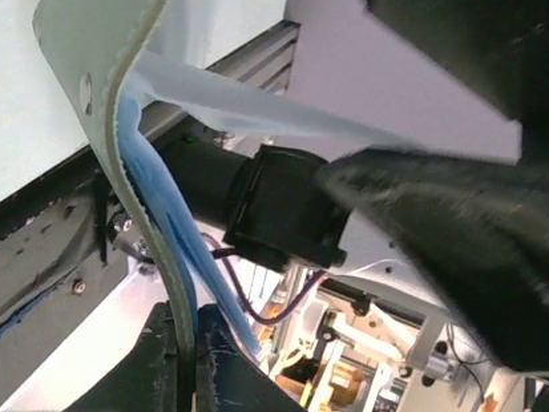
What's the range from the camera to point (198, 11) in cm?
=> around 44.0 cm
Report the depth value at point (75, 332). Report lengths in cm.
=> around 41.0 cm
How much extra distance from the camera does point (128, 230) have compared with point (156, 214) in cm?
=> around 31.5 cm
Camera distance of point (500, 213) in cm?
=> around 12.4 cm
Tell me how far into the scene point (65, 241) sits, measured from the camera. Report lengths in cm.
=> around 35.7 cm
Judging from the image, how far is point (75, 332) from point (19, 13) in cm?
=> around 24.1 cm
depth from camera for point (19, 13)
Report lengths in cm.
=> around 26.0 cm
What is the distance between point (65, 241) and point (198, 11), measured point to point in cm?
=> around 20.4 cm
